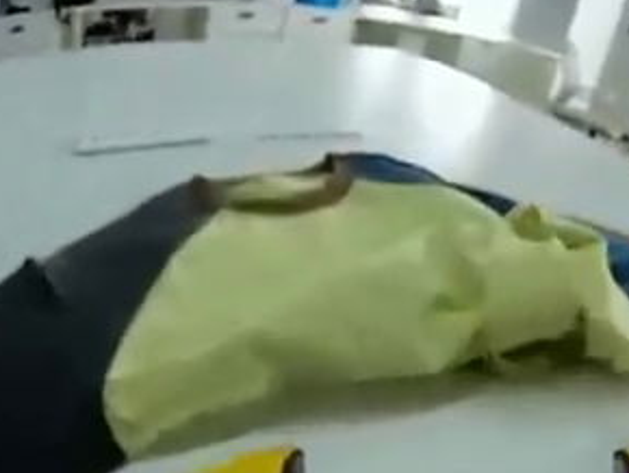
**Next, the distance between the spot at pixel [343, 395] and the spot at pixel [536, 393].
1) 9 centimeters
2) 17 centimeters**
1) 9 centimeters

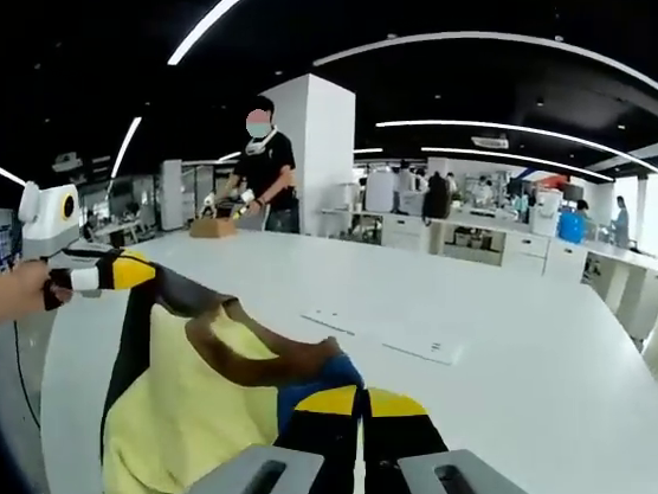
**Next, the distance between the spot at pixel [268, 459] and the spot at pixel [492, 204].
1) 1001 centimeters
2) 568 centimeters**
2) 568 centimeters

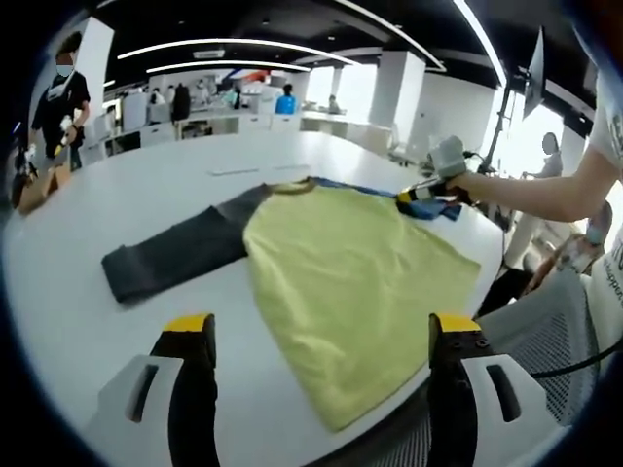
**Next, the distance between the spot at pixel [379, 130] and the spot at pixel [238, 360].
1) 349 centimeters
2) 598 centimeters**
1) 349 centimeters

